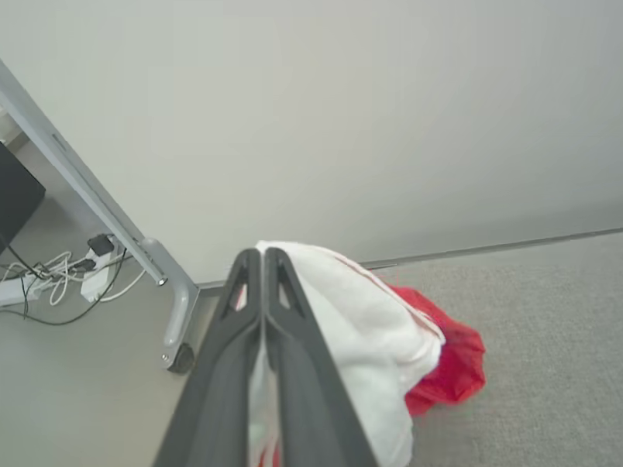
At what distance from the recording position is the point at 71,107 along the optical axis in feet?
1.793

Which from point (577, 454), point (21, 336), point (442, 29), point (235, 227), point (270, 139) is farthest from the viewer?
point (21, 336)

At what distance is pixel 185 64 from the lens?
0.492 m

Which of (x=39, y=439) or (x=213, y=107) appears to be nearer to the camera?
(x=213, y=107)

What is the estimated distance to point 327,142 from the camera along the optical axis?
22.15 inches

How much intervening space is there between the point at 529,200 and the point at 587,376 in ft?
1.333

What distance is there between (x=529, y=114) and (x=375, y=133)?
0.195 metres

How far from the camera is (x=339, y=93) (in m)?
0.509

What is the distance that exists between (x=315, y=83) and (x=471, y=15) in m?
0.191

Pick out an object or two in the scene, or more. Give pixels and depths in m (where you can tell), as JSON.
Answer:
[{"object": "bench", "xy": [590, 401], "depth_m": 0.250}, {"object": "garment", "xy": [389, 331]}]

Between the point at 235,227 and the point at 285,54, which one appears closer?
the point at 285,54

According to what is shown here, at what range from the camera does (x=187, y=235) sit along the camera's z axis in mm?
734

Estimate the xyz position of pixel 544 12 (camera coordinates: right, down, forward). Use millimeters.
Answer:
(254, -242, 430)

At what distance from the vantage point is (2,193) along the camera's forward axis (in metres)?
1.335

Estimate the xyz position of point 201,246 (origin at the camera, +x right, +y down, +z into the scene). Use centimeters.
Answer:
(-22.5, 2.7, 75.4)

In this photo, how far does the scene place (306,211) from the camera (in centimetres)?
66.2

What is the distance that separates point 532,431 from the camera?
0.247 metres

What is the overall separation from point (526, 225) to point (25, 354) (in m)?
1.238
